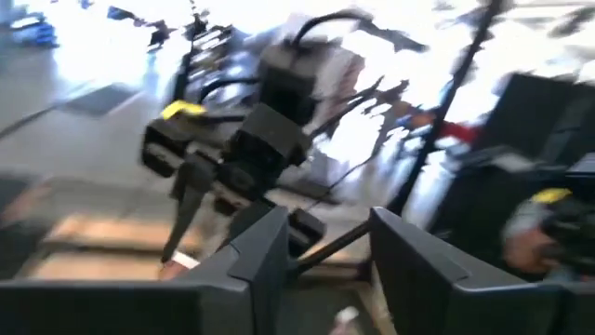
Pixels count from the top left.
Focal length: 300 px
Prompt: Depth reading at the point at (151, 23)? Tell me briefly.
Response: Its depth is about 3.65m.

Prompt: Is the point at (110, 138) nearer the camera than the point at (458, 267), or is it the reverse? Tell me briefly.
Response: The point at (458, 267) is closer.

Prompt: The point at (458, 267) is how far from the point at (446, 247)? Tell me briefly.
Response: 0.01m

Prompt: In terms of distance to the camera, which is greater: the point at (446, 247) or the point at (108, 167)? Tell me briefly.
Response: The point at (108, 167) is the more distant one.

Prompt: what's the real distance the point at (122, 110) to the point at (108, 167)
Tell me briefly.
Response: My estimate is 1.58m.

